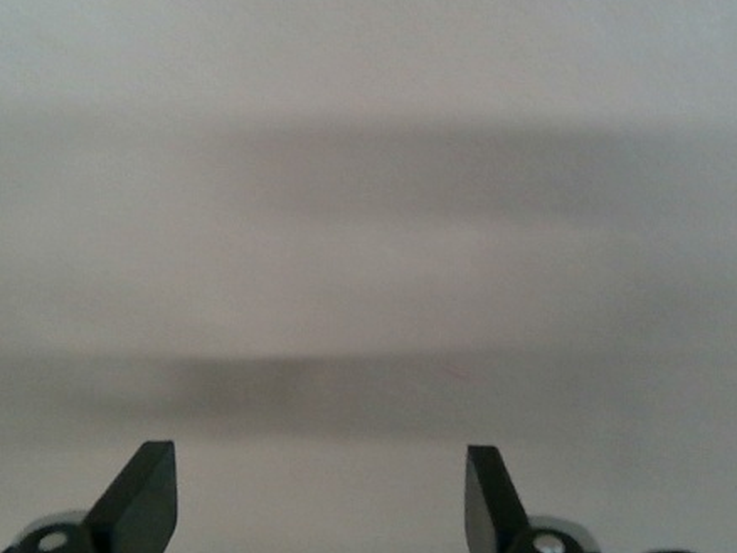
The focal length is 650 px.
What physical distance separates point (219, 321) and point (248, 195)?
0.147 feet

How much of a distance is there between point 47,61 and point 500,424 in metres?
0.20

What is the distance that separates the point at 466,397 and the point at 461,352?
1.8 cm

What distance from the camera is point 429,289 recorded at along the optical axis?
8.90 inches

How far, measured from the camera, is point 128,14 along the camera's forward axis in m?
0.19

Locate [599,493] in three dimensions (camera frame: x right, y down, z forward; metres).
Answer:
(0.091, 0.085, 0.262)

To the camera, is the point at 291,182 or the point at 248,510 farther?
the point at 248,510

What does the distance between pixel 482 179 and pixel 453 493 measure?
122 mm

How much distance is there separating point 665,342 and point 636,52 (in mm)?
106

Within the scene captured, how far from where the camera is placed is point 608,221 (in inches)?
8.83

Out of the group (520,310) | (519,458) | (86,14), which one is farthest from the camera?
(519,458)

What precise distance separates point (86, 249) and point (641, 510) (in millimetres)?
233

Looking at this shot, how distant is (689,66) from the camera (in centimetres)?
20.9

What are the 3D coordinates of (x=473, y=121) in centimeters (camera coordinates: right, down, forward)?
(3.4, -5.0, 20.8)

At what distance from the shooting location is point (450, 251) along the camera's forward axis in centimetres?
22.2

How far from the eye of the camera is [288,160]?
8.12 inches

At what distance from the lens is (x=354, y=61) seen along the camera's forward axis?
0.20 meters

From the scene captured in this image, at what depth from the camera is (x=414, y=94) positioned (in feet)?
0.67

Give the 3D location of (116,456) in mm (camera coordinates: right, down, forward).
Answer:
(-89, 64, 235)

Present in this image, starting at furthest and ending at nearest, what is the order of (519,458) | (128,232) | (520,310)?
1. (519,458)
2. (520,310)
3. (128,232)

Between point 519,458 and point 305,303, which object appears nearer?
point 305,303

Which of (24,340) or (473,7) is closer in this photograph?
(473,7)

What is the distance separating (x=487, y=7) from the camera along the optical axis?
19.7 cm
